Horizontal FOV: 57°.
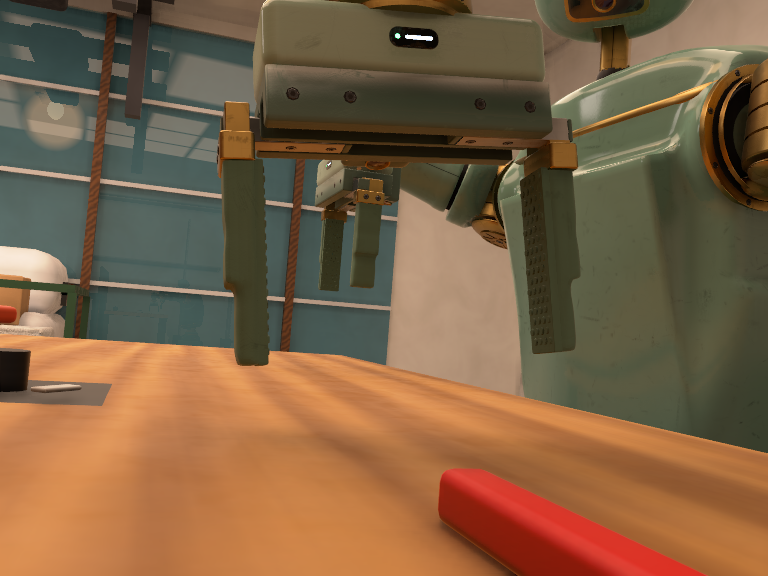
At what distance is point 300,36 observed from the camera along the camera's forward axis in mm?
253

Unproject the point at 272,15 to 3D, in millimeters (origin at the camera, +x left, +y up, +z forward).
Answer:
(40, 97, 252)

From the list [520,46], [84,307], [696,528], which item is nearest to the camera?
[696,528]

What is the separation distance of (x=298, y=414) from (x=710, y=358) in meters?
0.42

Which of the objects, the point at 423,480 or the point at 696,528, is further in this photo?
the point at 423,480

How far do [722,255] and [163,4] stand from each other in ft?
17.20

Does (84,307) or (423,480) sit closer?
(423,480)

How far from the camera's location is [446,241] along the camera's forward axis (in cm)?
571.5

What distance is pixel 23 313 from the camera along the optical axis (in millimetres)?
3795

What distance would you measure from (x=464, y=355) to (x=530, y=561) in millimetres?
5676

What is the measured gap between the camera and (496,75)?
273 millimetres

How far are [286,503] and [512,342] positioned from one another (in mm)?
5834

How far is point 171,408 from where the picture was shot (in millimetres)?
303

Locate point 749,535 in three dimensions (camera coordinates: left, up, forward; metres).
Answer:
(-0.084, -0.057, 0.163)

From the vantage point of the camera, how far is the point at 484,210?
96.1cm

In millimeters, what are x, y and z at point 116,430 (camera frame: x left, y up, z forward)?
(90, -48, 238)

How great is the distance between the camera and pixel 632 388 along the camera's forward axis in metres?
0.66

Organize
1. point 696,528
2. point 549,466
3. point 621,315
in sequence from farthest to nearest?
point 621,315 > point 549,466 > point 696,528

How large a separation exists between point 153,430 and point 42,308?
4.32m

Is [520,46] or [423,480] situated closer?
[423,480]

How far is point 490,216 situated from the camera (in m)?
0.95

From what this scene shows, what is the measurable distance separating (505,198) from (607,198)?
9.43 inches

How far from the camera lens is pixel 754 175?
55.2 cm
